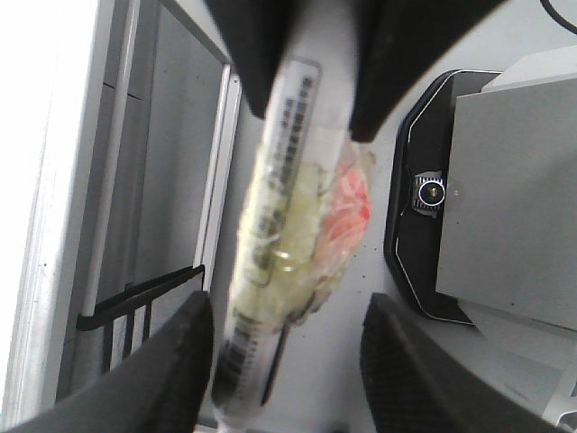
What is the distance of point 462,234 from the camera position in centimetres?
76.3

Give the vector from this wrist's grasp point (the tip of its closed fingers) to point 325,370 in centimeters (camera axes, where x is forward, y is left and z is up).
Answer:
(93.6, -8.5, -37.1)

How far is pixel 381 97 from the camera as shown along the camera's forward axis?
0.241 feet

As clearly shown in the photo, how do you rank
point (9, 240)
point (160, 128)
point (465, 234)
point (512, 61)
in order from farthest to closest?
point (160, 128), point (512, 61), point (465, 234), point (9, 240)

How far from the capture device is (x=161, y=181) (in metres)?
1.095

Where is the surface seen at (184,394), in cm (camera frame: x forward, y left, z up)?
(8.9, 2.1, -3.9)

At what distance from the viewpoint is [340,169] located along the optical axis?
0.094 metres

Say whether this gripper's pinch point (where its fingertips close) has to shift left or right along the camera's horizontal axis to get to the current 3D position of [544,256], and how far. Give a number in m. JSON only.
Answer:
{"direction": "right", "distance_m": 0.320}

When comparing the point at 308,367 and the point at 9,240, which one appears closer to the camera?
the point at 9,240

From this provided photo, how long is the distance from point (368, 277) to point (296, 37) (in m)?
1.006

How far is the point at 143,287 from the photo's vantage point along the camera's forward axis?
48.8 centimetres

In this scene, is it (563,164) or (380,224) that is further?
(380,224)

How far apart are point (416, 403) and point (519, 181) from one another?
2.045ft

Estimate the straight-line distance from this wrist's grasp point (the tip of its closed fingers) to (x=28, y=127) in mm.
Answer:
200

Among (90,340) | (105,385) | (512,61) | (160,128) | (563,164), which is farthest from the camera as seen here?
(160,128)

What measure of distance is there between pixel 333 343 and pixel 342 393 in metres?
0.118

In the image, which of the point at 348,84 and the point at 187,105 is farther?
the point at 187,105

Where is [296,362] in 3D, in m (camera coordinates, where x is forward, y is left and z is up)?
(1.063, -0.017, -0.389)

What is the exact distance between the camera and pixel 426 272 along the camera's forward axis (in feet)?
2.927

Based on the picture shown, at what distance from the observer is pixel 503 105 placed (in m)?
0.674

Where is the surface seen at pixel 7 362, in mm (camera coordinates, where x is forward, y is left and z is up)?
(247, 155, -90)

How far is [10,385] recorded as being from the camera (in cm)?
24.9

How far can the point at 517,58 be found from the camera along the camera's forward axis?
3.244ft

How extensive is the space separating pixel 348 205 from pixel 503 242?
24.55 inches

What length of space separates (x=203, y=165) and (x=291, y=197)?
40.49 inches

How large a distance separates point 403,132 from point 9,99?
2.748ft

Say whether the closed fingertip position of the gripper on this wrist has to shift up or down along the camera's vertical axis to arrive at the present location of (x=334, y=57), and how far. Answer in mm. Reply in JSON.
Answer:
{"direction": "up", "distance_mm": 55}
